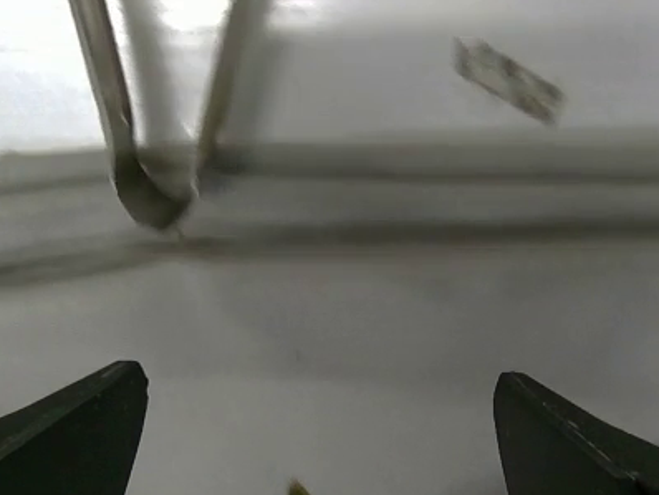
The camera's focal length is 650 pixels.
- How far off is the surface at (545, 50) from whoever took this picture? Round it.
- About 17 cm
- what depth is the surface at (125, 307) at
Round it.
- About 19 cm
- How far does the camera sit from the surface at (630, 298)? Round it.
- About 17 cm
- dist the surface at (545, 50) to the surface at (125, 307)? Round it.
- About 13 cm
- Say the depth of the surface at (467, 280). Round it.
- About 17 cm
- Can you estimate how far the surface at (467, 280) is from the surface at (43, 343)? Round it.
- About 12 cm
- How far is it from the surface at (85, 207) over to the surface at (512, 81)? Round it.
- About 12 cm
